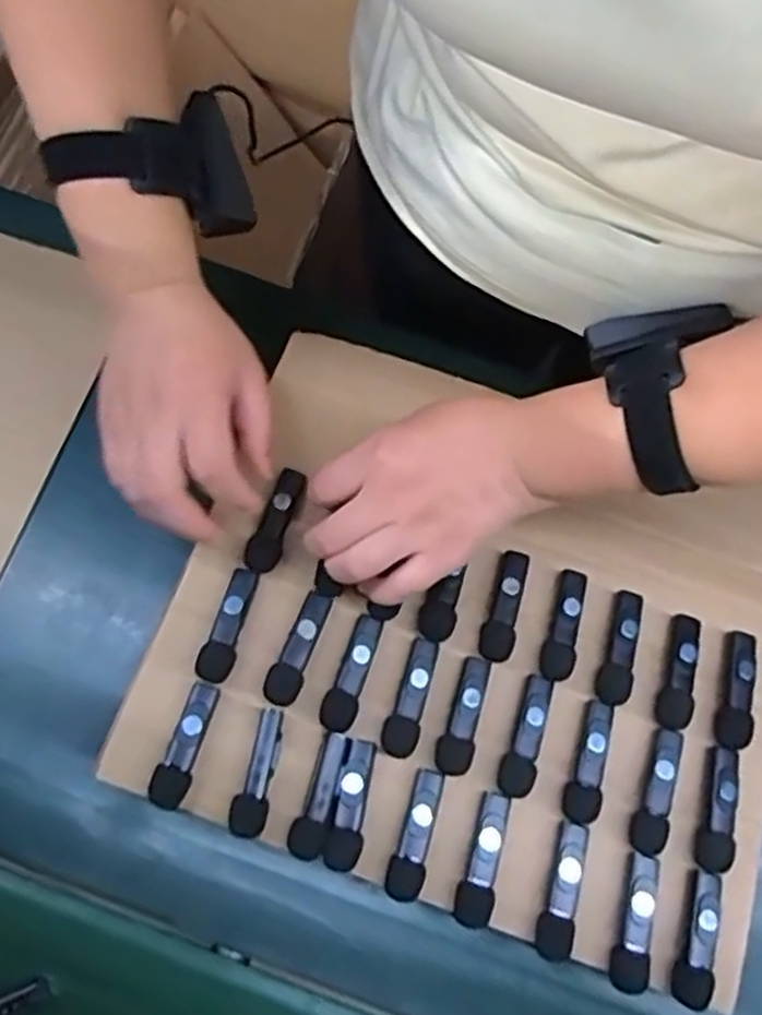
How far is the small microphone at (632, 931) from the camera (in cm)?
41.7
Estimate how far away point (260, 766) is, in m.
0.424
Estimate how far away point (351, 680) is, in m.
0.441
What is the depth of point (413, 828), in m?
0.413
